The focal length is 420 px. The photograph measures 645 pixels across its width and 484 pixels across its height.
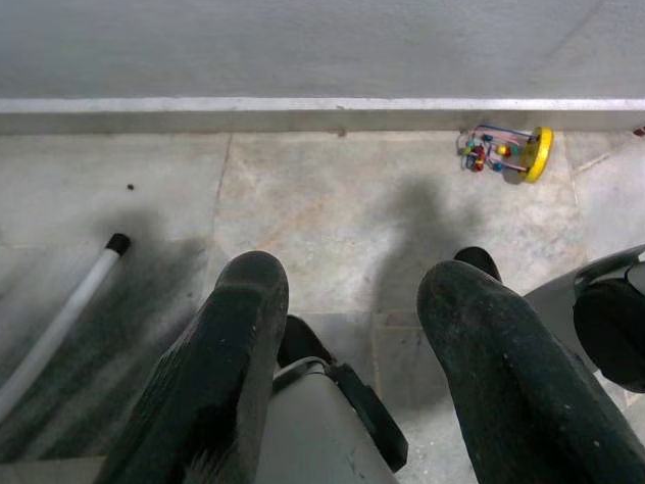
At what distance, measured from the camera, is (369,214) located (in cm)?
65.3

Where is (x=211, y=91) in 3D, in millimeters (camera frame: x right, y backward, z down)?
(-147, -550, -201)

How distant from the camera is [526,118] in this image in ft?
2.10

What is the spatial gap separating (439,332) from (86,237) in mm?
666

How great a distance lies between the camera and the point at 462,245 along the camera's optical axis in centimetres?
67.0

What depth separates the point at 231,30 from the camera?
41.7 cm

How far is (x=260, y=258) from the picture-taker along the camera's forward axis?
3.78 inches

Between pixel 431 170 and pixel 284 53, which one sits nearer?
pixel 284 53

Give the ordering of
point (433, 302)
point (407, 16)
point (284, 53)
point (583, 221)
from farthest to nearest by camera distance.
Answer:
point (583, 221) → point (284, 53) → point (407, 16) → point (433, 302)

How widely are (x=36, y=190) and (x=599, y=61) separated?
81.5 cm

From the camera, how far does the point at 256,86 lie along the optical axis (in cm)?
54.0

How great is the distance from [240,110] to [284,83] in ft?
0.27

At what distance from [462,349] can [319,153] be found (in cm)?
60.4

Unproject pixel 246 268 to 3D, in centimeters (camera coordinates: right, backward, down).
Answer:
(-1.6, -8.9, 0.6)

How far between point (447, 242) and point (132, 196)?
0.50 m

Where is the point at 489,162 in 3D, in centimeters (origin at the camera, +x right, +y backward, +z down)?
(28.0, -69.1, -13.3)

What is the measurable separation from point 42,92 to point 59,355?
371 mm

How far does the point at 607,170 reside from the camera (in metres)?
0.70

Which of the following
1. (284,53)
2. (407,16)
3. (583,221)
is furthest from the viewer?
(583,221)

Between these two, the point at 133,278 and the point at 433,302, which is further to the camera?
the point at 133,278

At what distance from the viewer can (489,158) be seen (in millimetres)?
690

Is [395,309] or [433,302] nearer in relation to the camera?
[433,302]

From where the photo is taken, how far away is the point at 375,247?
655mm
